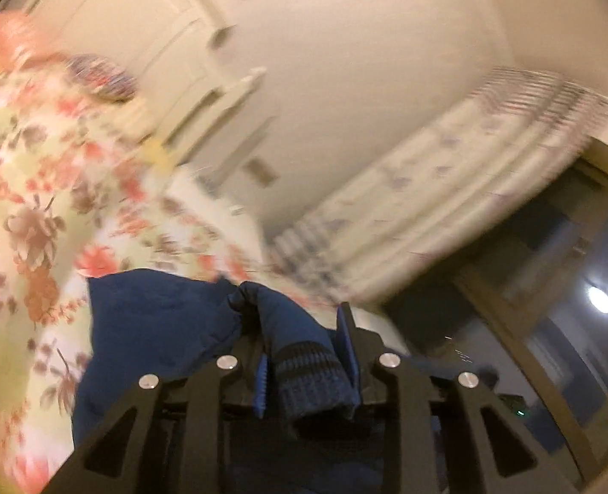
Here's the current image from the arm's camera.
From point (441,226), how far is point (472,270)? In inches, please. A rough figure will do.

20 in

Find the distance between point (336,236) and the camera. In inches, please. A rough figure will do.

47 in

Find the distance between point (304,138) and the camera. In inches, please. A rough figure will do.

49 in

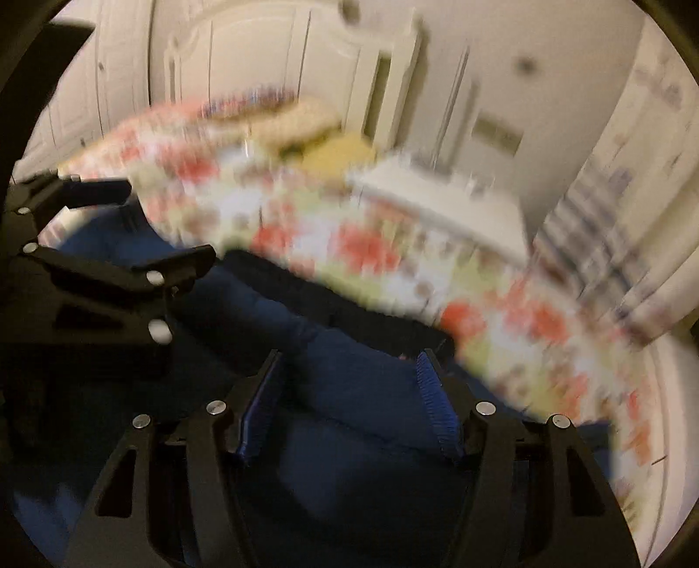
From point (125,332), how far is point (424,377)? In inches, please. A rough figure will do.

4 in

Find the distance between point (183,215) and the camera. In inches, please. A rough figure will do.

11 in

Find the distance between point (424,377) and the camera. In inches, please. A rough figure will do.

4 in

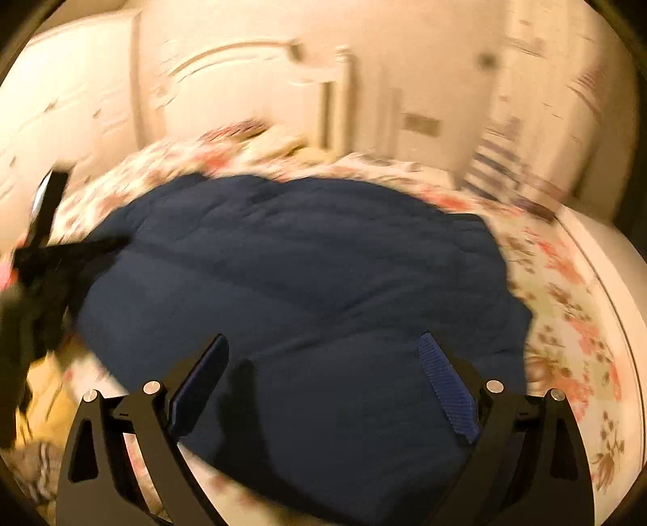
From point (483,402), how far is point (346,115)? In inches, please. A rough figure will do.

48 in

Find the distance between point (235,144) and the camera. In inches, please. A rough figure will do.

23 in

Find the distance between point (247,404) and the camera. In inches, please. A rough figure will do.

5 in

